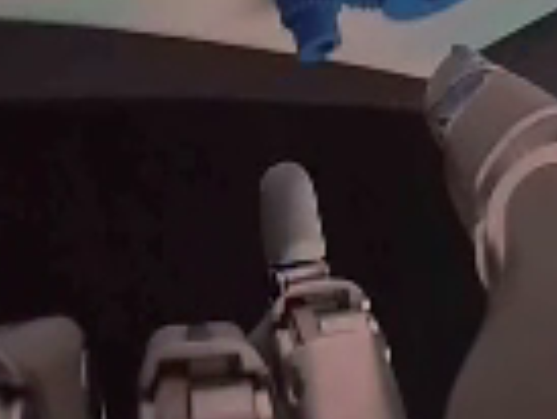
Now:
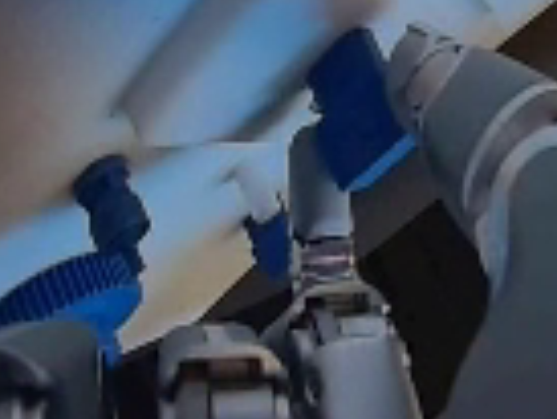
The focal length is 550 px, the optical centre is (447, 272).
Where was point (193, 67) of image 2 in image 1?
out of view
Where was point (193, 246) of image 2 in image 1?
out of view
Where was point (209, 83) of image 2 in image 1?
out of view
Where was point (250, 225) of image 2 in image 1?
out of view
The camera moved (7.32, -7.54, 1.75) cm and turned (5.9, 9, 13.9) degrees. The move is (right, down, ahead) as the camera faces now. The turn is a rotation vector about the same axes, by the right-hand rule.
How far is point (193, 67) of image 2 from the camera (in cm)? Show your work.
Same point in image 1: out of view, so can't triangulate
Depth by eye: about 9.4 cm
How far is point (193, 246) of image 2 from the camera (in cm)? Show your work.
Same point in image 1: out of view, so can't triangulate
Depth by eye: about 20.4 cm
